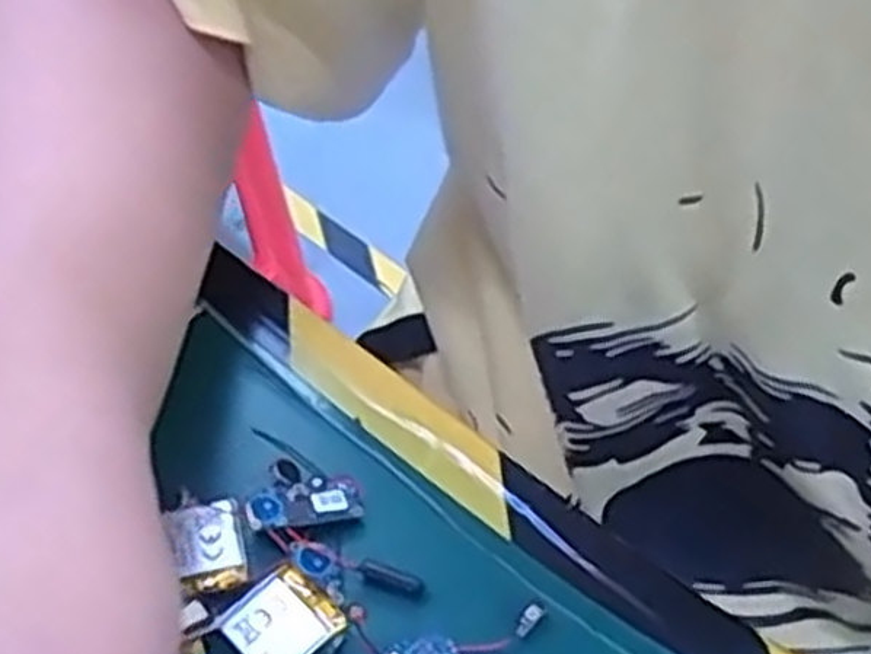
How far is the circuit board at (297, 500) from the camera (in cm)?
28.5
